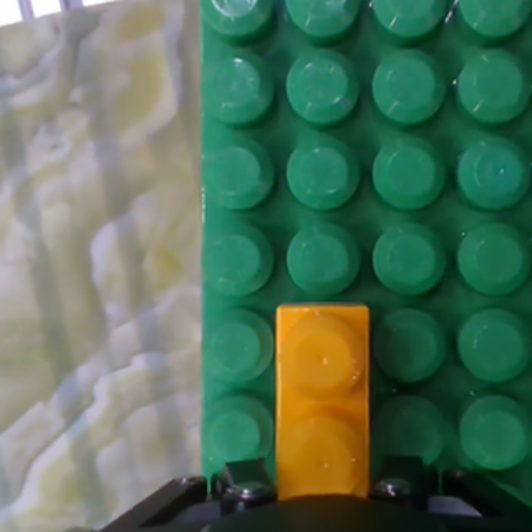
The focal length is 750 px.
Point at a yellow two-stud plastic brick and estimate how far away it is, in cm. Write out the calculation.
Position in the image: (322, 332)
Edges: (277, 401), (368, 401)
Apparent size = 368 - 277 = 91 px
Physical size ≈ 2.1 cm
Distance = focal length * physical size / apparent size = 750 * 2.1 / 91 = 17.3 cm
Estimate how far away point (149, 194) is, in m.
0.337
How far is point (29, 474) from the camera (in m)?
0.340
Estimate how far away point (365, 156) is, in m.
0.226
